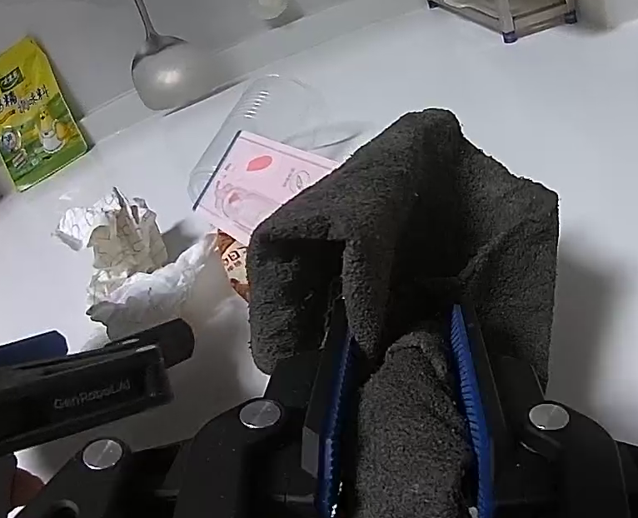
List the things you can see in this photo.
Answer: There is a cloth, a metal ladle, a yellow and green packet, crumpled paper, a clear plastic container, a pink printed card or packet, part of a metal rack and a black and blue gripper.
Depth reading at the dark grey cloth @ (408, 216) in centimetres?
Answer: roughly 13.9 centimeters
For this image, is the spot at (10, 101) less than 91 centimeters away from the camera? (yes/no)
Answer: yes
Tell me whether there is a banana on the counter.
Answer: No, there is no banana in view on the counter.
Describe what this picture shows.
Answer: A black gripper with blue-lined jaws holds a dark grey cloth over a white surface scattered with crumpled paper, a clear plastic container and packaging, with a metal ladle and a yellow and green packet nearby.
